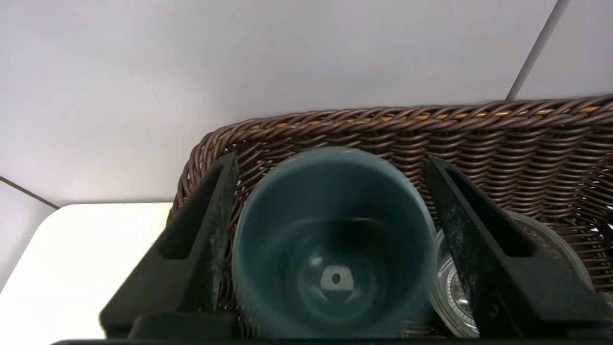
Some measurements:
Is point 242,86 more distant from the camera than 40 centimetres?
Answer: Nope
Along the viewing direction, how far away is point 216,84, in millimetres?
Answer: The camera is 173 millimetres from point 216,84.
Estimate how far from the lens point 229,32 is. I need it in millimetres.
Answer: 145 millimetres from the camera.
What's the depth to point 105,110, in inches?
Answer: Its depth is about 7.8 inches.
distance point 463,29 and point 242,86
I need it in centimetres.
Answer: It's about 11.4 centimetres.
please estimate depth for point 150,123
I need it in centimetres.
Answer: Its depth is about 20.5 centimetres.
